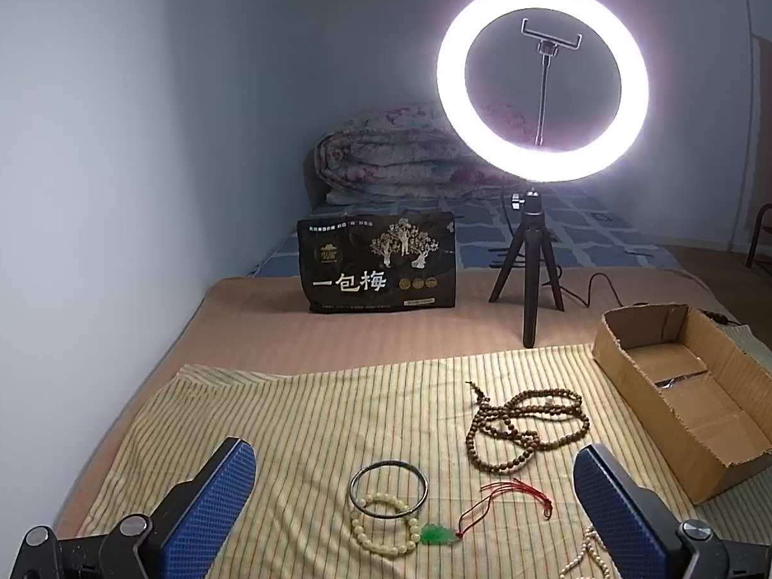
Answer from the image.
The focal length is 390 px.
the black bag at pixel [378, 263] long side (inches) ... 9.4
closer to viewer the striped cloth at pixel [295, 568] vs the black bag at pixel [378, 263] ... striped cloth
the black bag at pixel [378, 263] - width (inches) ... 5.8
